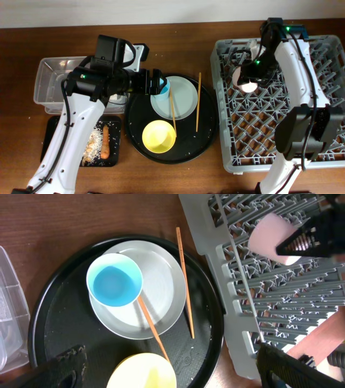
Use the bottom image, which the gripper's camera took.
<question>how far forward along the approach axis is the round tray near (x=51, y=329) relative to the finger tips
Report lengths in millimeters. Roughly is fine.</question>
<answer>153 millimeters</answer>
<question>Is the target, the round tray near (x=51, y=329), left or right of where the fingers are?</question>
<answer>Left</answer>
